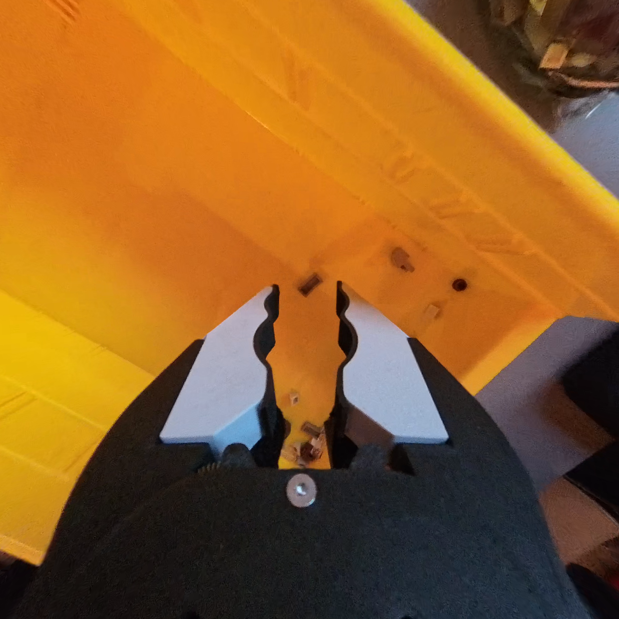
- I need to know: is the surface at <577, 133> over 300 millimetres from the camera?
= no
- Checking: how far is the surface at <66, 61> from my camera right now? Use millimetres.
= 137
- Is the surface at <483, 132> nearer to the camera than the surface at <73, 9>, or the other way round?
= surface at <483, 132>
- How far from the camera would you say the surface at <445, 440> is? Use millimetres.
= 62
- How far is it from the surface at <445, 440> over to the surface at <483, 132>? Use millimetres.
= 73
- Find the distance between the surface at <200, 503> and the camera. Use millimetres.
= 49
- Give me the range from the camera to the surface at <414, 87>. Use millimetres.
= 61
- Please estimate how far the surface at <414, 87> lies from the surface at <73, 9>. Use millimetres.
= 184
